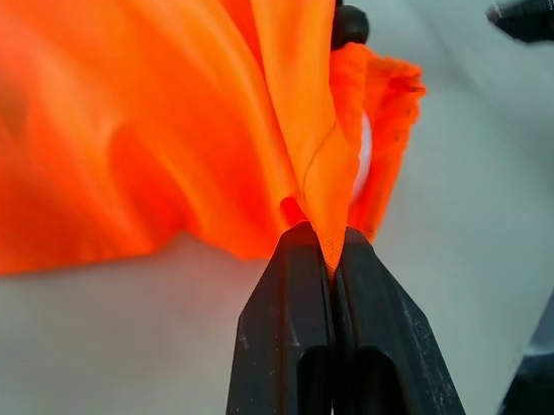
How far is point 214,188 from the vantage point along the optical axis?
12.4cm

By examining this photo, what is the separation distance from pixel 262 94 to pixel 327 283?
6.4 centimetres

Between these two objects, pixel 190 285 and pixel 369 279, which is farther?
pixel 190 285

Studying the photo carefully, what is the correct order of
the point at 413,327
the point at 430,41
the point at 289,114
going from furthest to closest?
the point at 430,41 → the point at 289,114 → the point at 413,327

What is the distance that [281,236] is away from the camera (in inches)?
3.09

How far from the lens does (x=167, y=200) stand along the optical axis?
0.13m

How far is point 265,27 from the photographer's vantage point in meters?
0.11

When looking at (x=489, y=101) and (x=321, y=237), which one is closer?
(x=321, y=237)

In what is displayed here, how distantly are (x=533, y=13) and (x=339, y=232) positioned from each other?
18.9 cm

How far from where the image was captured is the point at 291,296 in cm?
6.6

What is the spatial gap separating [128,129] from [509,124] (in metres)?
0.23

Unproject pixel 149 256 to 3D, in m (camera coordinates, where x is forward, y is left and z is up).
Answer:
(0.122, 0.039, -0.015)

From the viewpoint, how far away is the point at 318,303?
0.07m

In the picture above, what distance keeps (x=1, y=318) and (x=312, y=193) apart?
0.09 m

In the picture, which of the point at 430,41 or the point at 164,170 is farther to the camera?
the point at 430,41

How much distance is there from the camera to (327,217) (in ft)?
0.26

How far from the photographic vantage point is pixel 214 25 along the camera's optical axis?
118 millimetres

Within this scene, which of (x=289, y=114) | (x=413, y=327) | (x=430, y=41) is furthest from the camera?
(x=430, y=41)

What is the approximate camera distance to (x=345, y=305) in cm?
6.6

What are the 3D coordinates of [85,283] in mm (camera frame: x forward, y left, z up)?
(114, 55, -22)

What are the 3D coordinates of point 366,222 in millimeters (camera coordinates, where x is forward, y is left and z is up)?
(127, -28, -5)

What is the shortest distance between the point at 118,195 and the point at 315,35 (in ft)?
0.24
